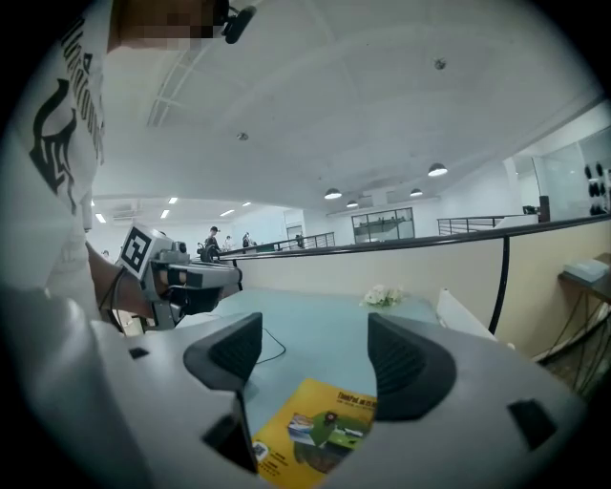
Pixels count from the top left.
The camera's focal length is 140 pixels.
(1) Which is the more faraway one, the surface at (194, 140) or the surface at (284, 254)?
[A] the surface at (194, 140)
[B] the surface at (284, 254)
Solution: A
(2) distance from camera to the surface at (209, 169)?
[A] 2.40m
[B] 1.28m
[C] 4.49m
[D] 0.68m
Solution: A
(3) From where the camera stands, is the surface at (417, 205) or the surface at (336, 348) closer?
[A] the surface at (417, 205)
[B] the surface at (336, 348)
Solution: B
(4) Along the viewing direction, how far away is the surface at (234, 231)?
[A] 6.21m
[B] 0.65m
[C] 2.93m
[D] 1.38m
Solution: A
